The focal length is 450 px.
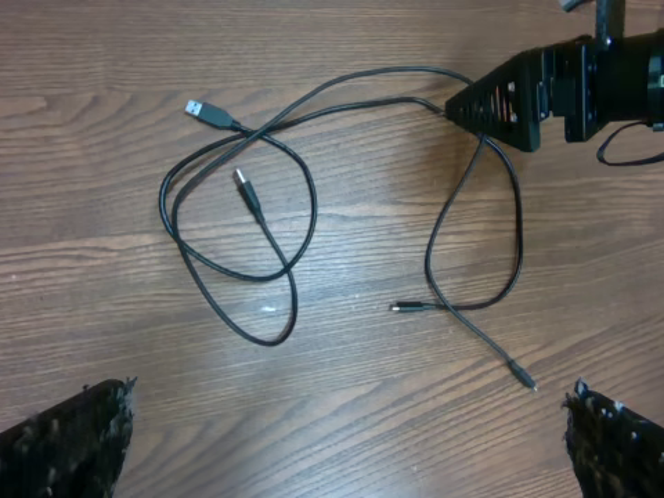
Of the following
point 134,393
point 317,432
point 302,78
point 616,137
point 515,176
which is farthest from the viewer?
point 616,137

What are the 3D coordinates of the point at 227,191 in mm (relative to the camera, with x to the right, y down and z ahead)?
(-91, -51, 402)

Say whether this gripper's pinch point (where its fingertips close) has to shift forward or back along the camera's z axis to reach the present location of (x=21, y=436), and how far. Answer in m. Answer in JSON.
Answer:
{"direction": "back", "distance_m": 0.026}

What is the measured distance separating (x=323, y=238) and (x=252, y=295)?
0.264 ft

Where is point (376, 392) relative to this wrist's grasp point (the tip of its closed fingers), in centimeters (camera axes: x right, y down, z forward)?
(3.7, 9.5, 30.7)

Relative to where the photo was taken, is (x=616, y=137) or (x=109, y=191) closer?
(x=109, y=191)

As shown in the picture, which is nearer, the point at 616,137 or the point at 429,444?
the point at 429,444

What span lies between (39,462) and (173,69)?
0.40 meters

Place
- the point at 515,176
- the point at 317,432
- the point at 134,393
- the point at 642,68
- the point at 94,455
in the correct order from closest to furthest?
the point at 94,455 → the point at 642,68 → the point at 134,393 → the point at 317,432 → the point at 515,176

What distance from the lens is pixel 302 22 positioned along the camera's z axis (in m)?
0.44

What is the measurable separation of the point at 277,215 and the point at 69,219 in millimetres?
166

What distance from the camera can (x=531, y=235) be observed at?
18.05 inches

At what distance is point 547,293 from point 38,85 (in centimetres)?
50.5

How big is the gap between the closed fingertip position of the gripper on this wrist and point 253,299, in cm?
30.5

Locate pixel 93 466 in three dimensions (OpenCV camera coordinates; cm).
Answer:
(-4.4, 4.0, 8.5)

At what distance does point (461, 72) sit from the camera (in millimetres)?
471

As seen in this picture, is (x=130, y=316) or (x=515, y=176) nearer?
(x=130, y=316)

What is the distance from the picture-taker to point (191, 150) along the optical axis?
1.315 ft

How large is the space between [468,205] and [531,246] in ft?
0.27

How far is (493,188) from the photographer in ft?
1.50

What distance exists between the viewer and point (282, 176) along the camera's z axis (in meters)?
0.41

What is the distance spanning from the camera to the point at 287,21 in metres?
0.44

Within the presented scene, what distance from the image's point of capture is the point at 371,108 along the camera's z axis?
443 mm

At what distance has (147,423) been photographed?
36.1cm

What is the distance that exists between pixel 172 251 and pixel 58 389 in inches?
5.26

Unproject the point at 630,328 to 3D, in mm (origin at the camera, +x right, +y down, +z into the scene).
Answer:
(323, 86, 467)

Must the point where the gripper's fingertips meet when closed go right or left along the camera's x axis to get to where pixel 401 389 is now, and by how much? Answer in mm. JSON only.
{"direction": "right", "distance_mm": 60}
